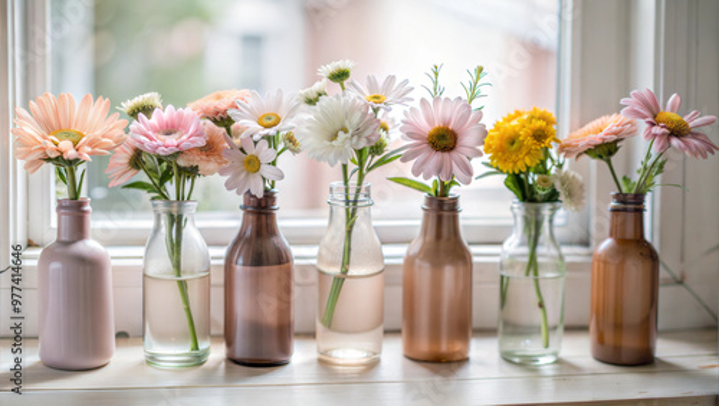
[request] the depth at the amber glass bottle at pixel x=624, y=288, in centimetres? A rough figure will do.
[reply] roughly 86 centimetres
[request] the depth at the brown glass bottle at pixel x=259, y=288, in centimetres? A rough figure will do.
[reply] roughly 83 centimetres
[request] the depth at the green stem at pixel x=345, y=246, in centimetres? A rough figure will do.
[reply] roughly 84 centimetres
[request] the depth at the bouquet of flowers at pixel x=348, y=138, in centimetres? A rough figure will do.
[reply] roughly 80 centimetres
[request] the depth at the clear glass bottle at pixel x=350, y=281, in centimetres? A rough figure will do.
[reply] roughly 85 centimetres
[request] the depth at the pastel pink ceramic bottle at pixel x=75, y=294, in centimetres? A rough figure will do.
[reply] roughly 82 centimetres
